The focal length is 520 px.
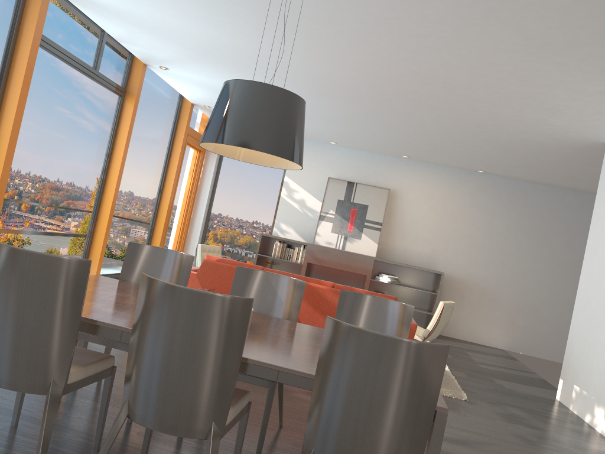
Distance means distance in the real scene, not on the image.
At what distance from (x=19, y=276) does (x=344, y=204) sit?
322 inches

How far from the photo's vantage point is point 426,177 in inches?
395

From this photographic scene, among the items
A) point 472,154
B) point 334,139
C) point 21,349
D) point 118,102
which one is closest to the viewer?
point 21,349

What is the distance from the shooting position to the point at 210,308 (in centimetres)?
196

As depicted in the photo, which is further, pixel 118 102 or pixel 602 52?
pixel 118 102

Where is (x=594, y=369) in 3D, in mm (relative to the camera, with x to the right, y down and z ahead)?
(3040, 1535, 5463)

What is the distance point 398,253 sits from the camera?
10034 millimetres

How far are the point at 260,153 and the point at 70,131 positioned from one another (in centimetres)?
416

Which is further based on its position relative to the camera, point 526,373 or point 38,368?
point 526,373

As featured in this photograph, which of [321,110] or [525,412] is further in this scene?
[321,110]

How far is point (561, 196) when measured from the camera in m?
9.71

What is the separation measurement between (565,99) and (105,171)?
18.8 feet

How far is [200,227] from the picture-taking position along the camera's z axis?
10429 mm

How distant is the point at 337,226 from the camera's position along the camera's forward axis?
9.92 m

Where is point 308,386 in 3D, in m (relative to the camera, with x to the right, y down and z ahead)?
(0.03, 0.67, 2.12)

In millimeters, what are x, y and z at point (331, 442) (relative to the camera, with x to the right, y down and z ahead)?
(109, 817, 1946)

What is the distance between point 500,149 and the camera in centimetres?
781

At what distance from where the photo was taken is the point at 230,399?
207 cm

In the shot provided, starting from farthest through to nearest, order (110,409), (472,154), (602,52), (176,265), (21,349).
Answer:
1. (472,154)
2. (602,52)
3. (176,265)
4. (110,409)
5. (21,349)

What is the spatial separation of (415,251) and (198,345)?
841cm

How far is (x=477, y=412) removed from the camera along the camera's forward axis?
4.85 m

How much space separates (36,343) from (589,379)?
545 centimetres

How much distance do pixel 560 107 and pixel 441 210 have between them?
15.0 feet
